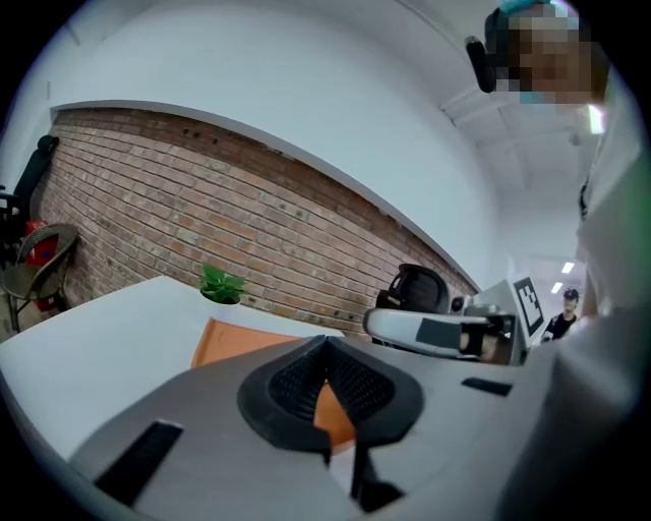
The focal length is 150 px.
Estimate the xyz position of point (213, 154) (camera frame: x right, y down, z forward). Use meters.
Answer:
(-0.541, -0.505, 0.551)

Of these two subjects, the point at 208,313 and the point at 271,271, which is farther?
the point at 271,271

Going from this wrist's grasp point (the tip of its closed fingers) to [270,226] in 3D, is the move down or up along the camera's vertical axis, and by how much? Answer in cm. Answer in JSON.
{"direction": "up", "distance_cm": 20.8}

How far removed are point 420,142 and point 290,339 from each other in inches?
53.14

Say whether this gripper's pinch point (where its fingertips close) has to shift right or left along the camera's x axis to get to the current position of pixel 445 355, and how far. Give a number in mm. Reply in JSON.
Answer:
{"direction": "right", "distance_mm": 85}

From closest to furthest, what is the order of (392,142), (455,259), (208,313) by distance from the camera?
(208,313), (392,142), (455,259)

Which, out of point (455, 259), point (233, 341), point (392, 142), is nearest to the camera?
point (233, 341)

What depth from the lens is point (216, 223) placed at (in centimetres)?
60.1

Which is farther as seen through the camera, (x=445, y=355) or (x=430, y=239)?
(x=430, y=239)

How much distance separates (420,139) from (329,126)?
0.727m

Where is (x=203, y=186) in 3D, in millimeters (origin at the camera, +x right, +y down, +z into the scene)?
(-564, -335, 560)

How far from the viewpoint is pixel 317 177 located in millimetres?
743

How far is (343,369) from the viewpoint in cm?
8.5

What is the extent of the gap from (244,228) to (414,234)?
1.090 meters

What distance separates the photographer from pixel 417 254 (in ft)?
3.493

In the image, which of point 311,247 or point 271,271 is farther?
point 311,247

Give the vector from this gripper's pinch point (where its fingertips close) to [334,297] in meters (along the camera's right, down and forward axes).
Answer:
(0.036, 0.162, 0.737)

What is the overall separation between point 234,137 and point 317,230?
0.643 m

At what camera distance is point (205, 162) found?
0.545 metres

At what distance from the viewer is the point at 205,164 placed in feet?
1.795

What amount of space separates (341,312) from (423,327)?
32.05 inches

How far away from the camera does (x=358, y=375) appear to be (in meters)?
0.071

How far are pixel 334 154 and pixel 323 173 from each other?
108 millimetres

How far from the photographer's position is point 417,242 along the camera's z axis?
104.9 centimetres

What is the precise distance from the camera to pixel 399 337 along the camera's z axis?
10.5cm

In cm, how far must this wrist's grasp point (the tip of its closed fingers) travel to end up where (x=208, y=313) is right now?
36.5

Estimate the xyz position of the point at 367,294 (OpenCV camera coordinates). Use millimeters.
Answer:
(260, 221, 931)
